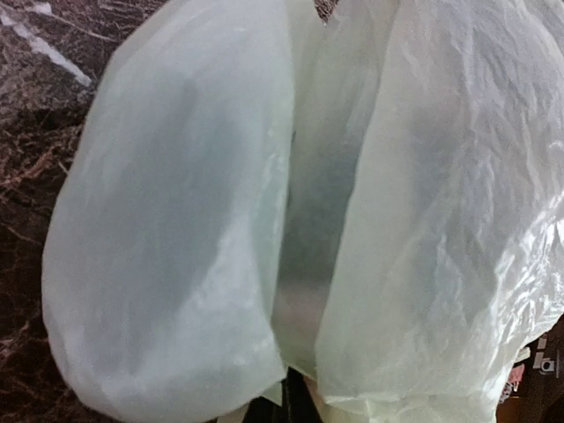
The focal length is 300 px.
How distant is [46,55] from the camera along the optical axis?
0.260 ft

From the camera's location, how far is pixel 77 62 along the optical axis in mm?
90

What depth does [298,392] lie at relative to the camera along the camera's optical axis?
0.071 meters

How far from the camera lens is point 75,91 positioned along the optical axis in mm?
89

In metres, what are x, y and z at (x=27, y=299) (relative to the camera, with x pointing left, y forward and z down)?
(0.077, 0.070, 0.027)

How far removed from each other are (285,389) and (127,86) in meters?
0.118

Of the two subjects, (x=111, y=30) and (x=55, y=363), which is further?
(x=111, y=30)

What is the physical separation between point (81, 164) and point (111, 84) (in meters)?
0.035

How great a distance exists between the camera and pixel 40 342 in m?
0.070

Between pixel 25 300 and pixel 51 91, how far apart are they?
0.236 ft

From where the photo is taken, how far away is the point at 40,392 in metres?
0.065

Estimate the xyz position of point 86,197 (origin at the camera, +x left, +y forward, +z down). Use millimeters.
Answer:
(63, 89, -5)

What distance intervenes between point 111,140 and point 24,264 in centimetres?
5.3

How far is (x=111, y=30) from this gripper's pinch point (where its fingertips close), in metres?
0.151

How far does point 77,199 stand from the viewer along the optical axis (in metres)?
0.087

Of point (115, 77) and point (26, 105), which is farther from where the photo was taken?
point (115, 77)

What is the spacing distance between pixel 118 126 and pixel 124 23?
5.5 cm

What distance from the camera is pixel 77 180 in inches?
3.47

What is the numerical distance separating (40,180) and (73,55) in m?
0.051

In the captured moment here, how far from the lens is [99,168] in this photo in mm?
92

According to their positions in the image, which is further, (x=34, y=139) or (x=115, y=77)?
(x=115, y=77)

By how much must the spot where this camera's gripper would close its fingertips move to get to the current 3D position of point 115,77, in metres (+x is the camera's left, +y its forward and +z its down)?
(0.066, 0.008, -0.107)

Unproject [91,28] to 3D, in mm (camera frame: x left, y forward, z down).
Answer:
(76, 93, -76)
